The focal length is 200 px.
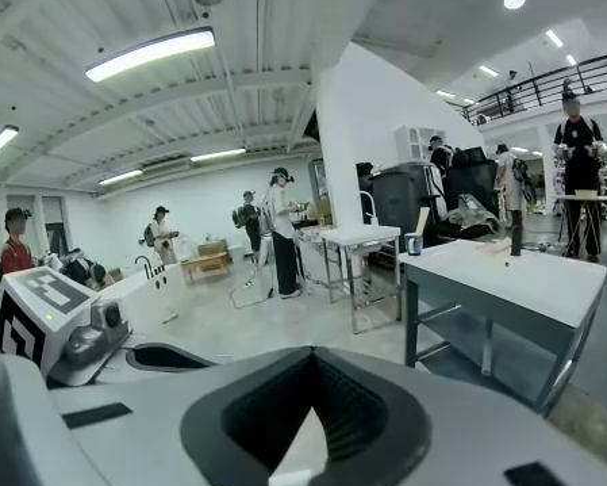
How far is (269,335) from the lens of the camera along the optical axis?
179.1cm

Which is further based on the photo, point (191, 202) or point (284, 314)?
point (191, 202)

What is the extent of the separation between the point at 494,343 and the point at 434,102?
4393 millimetres

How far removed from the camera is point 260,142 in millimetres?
4386

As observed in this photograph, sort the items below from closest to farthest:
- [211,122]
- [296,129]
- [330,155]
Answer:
[330,155]
[211,122]
[296,129]

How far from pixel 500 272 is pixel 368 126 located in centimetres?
302.4

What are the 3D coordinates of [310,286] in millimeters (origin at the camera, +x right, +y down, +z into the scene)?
(81, 536, 2495)

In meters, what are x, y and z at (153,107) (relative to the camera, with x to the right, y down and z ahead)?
(-1.882, -1.682, 1.994)

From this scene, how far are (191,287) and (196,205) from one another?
2.075m

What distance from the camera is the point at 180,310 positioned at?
2629mm

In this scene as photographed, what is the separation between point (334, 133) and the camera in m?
2.056

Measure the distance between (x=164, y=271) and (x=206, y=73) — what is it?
2.581m

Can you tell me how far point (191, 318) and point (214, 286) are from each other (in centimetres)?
117.0

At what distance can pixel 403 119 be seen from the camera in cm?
295.7

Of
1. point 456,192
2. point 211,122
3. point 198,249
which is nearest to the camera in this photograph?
point 456,192

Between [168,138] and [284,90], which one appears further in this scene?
[168,138]

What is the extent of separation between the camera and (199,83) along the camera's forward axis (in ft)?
6.671

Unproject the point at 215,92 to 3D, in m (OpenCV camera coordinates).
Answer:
(-1.099, -1.842, 2.123)

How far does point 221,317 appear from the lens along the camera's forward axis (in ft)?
7.520

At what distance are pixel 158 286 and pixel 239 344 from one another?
1476mm

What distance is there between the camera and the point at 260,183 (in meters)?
4.782

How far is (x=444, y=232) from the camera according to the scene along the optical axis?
150.2cm
